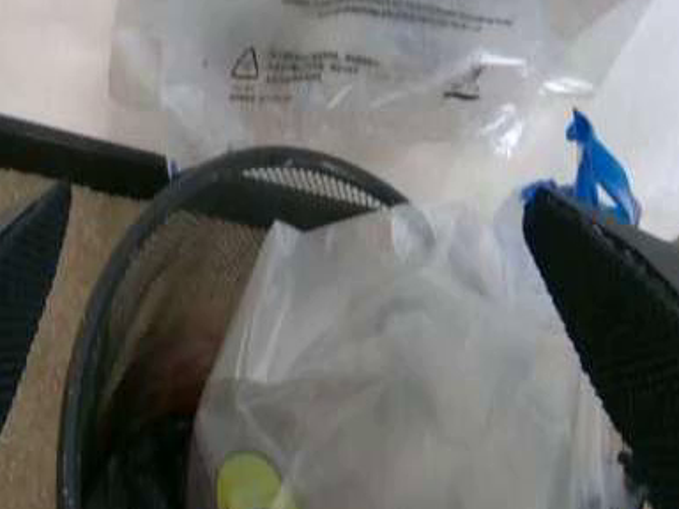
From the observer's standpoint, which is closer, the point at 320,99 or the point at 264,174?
the point at 264,174

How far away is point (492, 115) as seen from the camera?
1.575 feet

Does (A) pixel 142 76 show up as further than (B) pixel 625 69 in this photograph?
No

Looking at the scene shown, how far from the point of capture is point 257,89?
0.348 m

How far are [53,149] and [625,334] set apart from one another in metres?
0.503

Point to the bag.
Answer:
(412, 426)

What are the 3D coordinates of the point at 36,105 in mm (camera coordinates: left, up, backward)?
(263, 97, -463)

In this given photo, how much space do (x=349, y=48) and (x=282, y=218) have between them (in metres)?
0.101

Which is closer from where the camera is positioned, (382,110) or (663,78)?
(382,110)

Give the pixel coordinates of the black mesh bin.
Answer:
(98,356)

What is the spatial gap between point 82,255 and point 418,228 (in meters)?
0.337

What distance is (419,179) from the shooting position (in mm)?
598

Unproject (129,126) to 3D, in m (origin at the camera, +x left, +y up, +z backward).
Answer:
(0.189, 0.087, -0.497)

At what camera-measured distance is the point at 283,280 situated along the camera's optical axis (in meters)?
0.316

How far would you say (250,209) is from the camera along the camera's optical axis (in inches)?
12.61

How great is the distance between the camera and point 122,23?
29.8 cm

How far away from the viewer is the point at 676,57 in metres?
0.533

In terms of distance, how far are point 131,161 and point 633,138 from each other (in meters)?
0.488

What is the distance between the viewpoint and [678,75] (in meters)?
0.551
